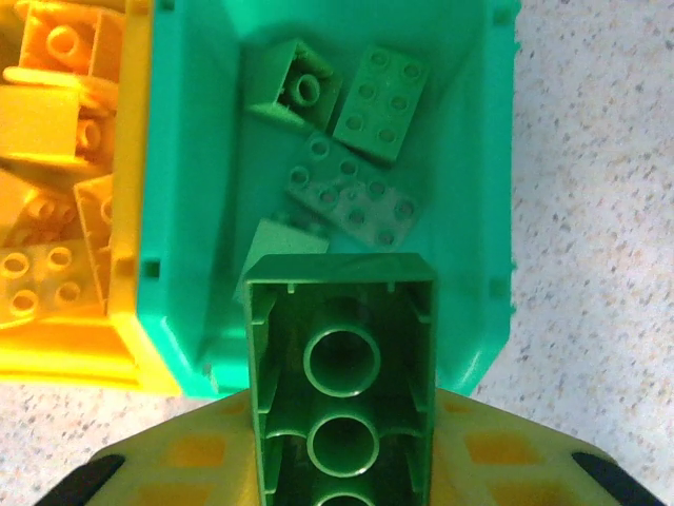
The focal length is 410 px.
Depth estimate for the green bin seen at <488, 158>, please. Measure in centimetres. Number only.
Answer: 13.3
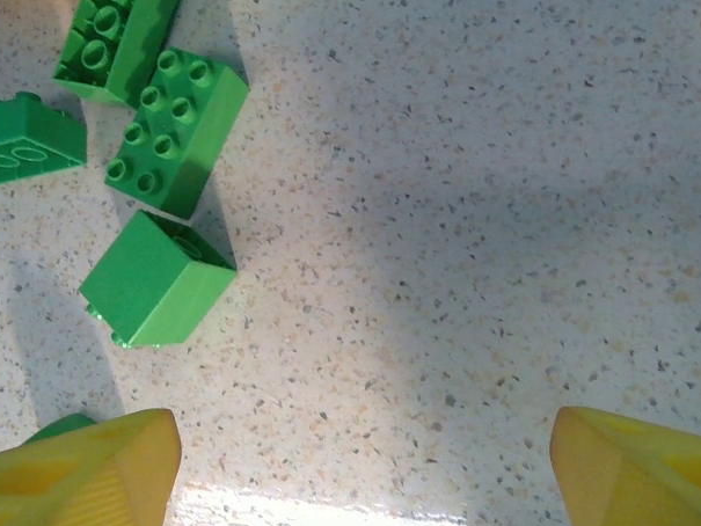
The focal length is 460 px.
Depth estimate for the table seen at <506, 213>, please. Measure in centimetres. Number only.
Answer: 16.0
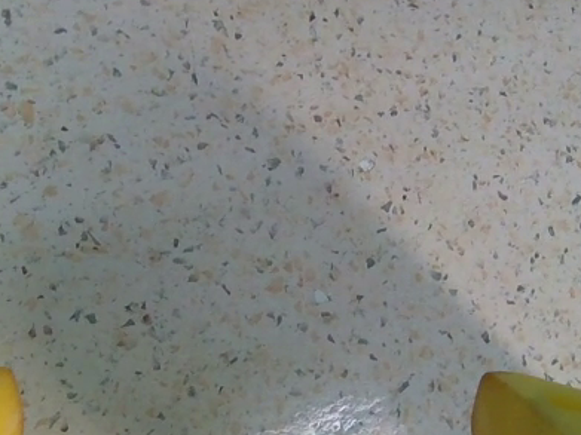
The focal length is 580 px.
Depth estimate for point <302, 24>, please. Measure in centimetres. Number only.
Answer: 17.0
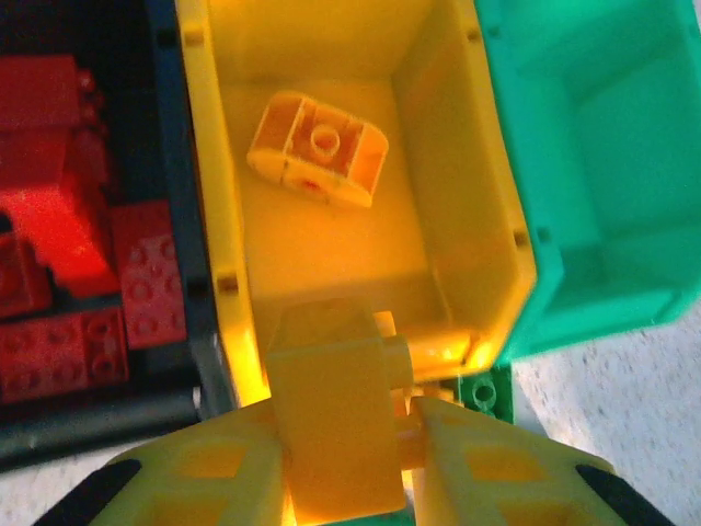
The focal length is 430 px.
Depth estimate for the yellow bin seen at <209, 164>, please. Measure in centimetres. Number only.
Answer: 14.6
